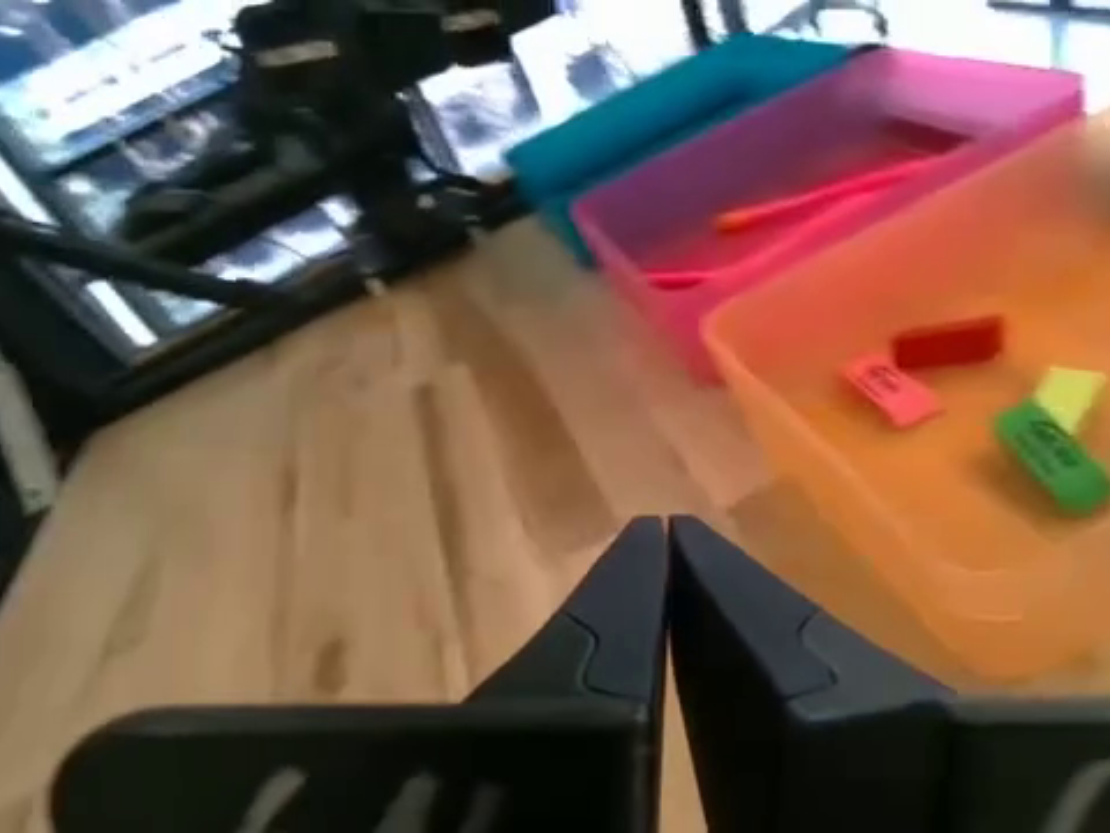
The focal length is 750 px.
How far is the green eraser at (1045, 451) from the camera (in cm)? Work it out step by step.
Actual span ~ 4.9 cm
Opposite edges: (1006, 412), (1099, 505)
Apparent span = sqrt((1099 - 1006)**2 + (505 - 412)**2) = 132 px
Depth = focal length * actual span / apparent span = 750 * 4.9 / 132 = 27.8 cm
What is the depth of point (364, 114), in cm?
63.0
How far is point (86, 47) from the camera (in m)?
3.058
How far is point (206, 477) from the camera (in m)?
0.545
